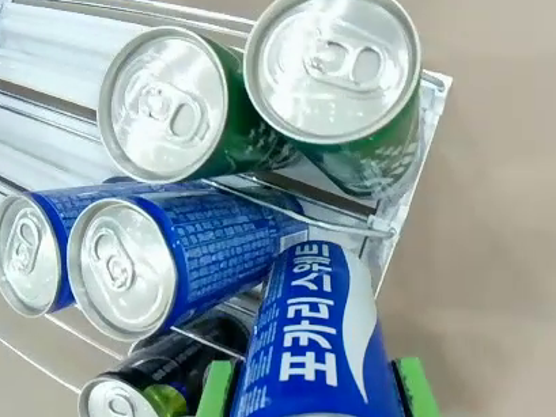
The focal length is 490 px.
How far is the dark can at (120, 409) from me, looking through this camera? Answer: 8.0 inches.
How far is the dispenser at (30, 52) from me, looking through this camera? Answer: 13.5 inches.
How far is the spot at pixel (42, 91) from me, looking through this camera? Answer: 13.6 inches.
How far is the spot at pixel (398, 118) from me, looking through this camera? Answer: 5.4 inches.
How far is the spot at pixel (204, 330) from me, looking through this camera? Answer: 10.1 inches.
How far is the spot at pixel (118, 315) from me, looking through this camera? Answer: 6.9 inches.
